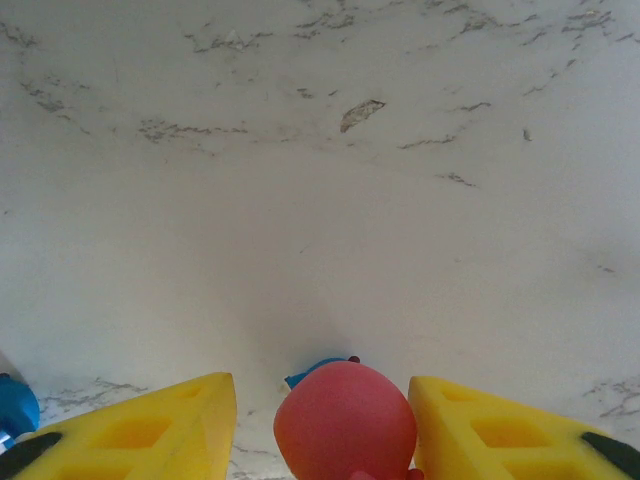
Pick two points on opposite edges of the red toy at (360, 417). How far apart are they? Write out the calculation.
Real size ~ 2.9 cm
Edges: (275, 417), (414, 417)
Apparent size = 414 - 275 = 139 px
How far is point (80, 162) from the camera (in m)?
0.111
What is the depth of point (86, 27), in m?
0.110
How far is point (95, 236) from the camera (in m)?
0.112
